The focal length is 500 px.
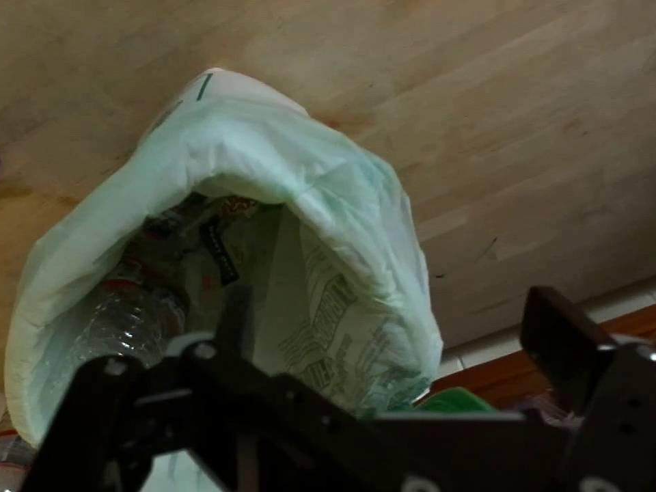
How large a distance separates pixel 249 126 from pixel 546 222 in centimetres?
41.2

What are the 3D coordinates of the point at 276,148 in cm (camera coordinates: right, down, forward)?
(-2.3, -4.3, 22.0)

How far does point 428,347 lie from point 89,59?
324 millimetres

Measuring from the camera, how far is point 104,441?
0.083m

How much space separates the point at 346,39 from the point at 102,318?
0.278m

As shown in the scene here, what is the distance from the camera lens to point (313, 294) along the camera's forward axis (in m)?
0.289

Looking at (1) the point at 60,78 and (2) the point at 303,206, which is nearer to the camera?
(2) the point at 303,206

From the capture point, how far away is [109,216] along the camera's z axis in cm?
22.0

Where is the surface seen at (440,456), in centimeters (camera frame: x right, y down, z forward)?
(1.9, 3.6, 8.7)

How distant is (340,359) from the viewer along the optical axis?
0.287 metres

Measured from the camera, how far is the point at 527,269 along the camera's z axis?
58.0 centimetres

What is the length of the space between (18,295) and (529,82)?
0.414 m

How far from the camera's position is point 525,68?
16.90 inches

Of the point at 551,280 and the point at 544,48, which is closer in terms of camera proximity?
the point at 544,48

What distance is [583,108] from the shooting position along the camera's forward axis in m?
0.461

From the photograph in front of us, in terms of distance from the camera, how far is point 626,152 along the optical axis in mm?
496

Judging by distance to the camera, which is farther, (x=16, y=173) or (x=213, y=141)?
(x=16, y=173)

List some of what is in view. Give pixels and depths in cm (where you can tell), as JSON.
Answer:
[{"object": "clear bottle", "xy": [125, 322]}, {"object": "black label", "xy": [219, 250], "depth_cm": 41.6}]
